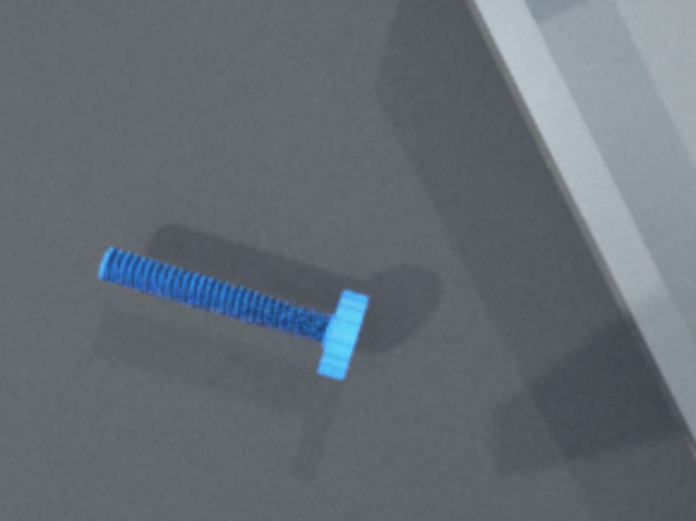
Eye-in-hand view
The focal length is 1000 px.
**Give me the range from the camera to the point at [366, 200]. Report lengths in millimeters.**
Along the camera's viewing axis, the point at [366, 200] is 176 mm out.

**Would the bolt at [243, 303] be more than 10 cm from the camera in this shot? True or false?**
true

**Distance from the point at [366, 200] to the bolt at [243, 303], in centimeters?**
Straight-line distance, the bolt at [243, 303] to the point at [366, 200]: 2.7 cm.

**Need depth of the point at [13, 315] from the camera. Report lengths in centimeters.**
The range from the camera to the point at [13, 315] is 18.4 cm.

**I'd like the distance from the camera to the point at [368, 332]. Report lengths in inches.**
In this image, the depth of the point at [368, 332] is roughly 7.1 in.

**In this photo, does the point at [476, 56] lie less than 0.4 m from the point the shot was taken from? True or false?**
true

